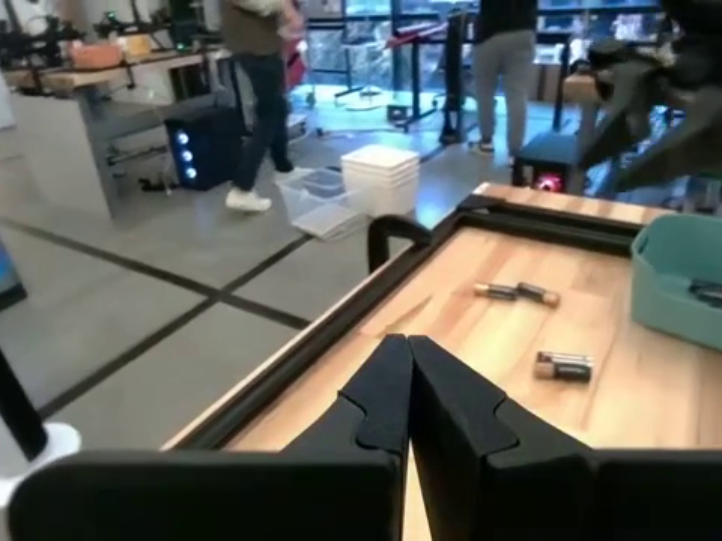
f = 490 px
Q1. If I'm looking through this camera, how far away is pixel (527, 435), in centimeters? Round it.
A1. 6

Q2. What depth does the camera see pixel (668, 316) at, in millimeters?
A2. 470

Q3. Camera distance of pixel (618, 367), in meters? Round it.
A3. 0.45

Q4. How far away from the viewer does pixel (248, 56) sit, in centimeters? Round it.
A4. 274

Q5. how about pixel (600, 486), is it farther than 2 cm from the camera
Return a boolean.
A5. true

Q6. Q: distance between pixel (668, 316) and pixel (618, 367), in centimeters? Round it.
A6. 8

